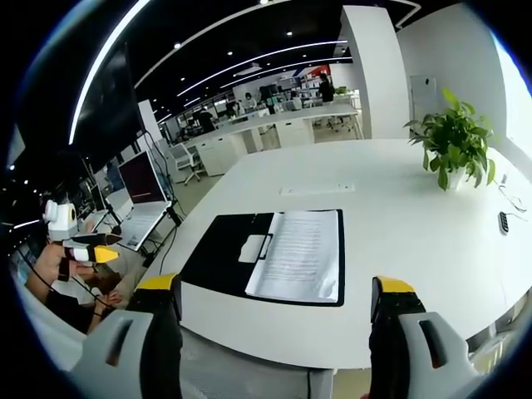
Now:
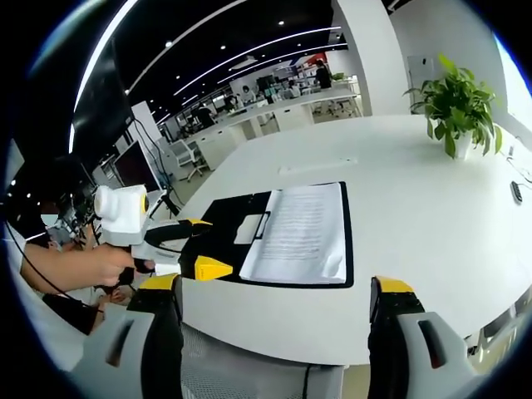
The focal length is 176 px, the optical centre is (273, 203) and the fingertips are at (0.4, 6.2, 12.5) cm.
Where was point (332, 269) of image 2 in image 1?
[327, 291]
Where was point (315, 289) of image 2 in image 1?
[312, 307]
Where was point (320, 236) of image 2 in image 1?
[317, 261]
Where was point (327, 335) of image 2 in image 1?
[321, 344]
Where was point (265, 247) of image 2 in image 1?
[268, 267]
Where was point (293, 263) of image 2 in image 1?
[293, 284]
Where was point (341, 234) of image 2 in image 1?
[335, 260]
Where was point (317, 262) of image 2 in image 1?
[314, 284]
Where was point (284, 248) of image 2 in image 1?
[286, 269]
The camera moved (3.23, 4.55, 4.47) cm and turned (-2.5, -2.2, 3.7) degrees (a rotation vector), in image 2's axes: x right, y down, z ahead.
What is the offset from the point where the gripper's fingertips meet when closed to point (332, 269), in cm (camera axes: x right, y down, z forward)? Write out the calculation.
In image 1: (327, 291)
Lens distortion: too large to triangulate
Depth by eye ≈ 28.5 cm
Right of the camera ≈ 10.6 cm
Down from the camera ≈ 11.9 cm
From the fingertips = (right, down, depth) - fingertips = (10.6, 11.9, 28.5) - (0.4, 6.2, 12.5) = (10.2, 5.7, 16.0) cm
If I closed now, would that point be between the fingertips? no
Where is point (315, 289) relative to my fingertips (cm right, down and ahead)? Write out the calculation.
In image 1: (312, 307)
Lens distortion: too large to triangulate
Depth by eye ≈ 28.0 cm
Right of the camera ≈ 7.5 cm
Down from the camera ≈ 15.4 cm
From the fingertips = (right, down, depth) - fingertips = (7.5, 15.4, 28.0) - (0.4, 6.2, 12.5) = (7.1, 9.2, 15.5) cm
If I closed now, would that point be between the fingertips? no
